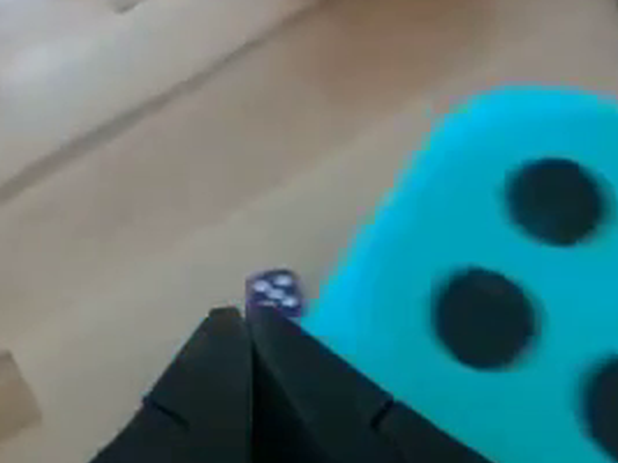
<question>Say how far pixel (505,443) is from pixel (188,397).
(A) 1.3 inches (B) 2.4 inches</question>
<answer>B</answer>
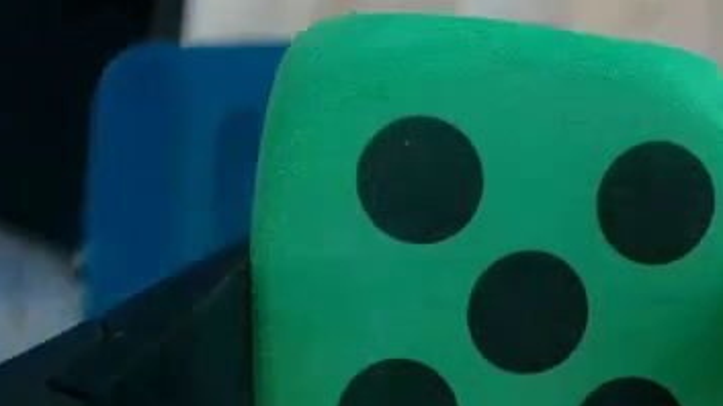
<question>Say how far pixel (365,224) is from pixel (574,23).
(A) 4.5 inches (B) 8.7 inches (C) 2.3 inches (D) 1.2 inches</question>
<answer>B</answer>
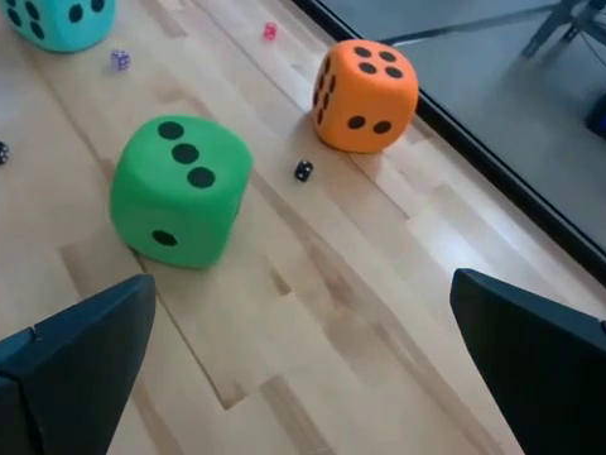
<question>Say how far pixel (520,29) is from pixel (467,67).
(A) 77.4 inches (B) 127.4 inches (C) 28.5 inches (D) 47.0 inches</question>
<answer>C</answer>
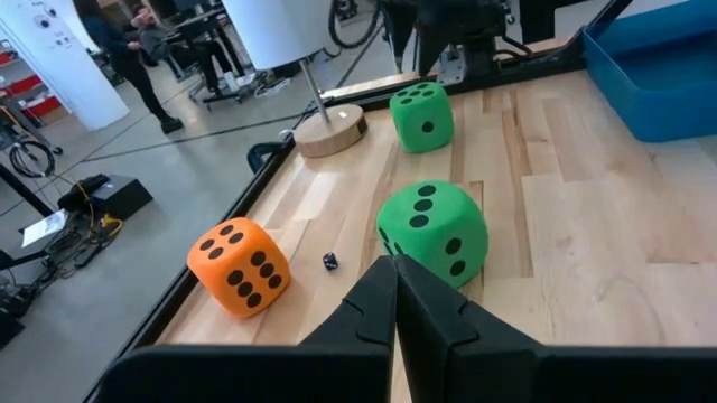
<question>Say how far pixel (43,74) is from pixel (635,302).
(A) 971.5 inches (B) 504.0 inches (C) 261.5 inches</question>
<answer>C</answer>
